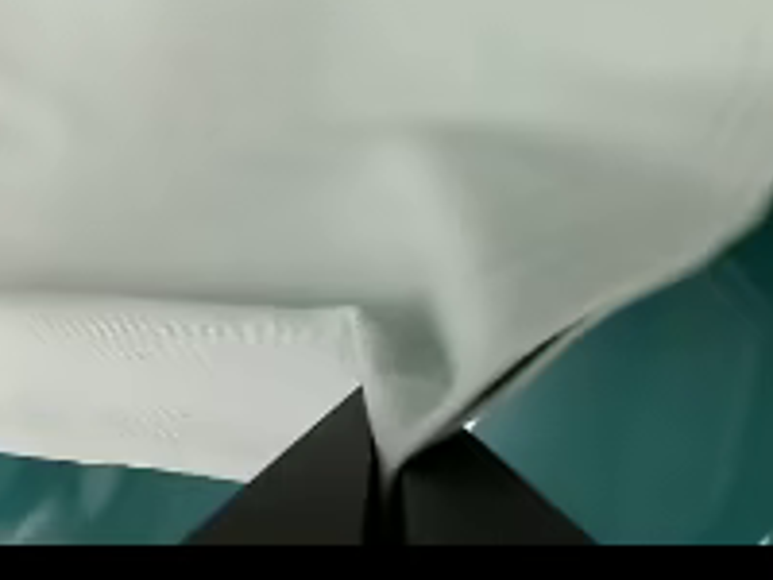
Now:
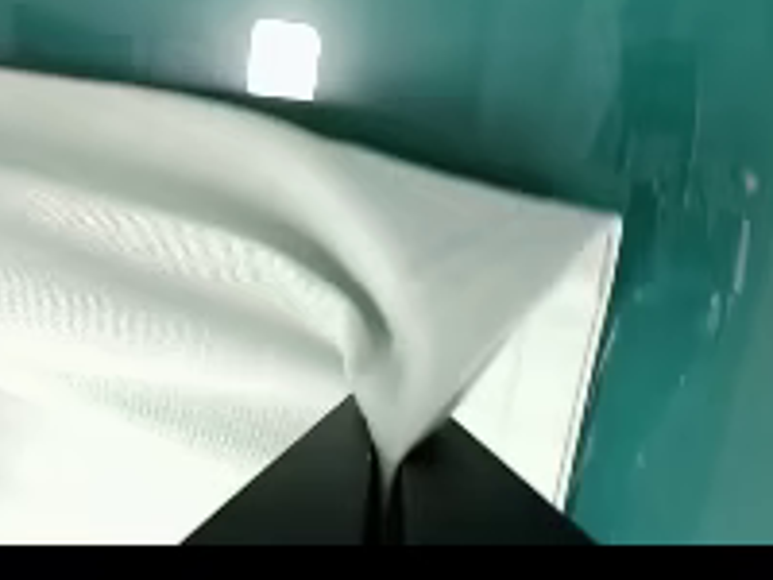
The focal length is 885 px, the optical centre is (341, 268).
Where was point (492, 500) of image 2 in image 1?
on the gripper
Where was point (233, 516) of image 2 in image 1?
on the gripper
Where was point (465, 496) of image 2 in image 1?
on the gripper
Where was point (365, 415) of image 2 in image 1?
on the gripper
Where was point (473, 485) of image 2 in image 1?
on the gripper
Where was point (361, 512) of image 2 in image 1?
on the gripper
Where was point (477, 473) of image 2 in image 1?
on the gripper
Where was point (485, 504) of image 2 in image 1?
on the gripper
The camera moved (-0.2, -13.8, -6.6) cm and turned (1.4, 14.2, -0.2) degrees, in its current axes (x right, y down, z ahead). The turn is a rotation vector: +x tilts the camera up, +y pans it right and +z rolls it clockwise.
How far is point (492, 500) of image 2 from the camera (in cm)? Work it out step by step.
Match in image 1: it moves with the camera, so can't triangulate
Depth by eye ≈ 11.5 cm
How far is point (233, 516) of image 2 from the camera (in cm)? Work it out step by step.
Match in image 1: it moves with the camera, so can't triangulate
Depth by eye ≈ 11.2 cm
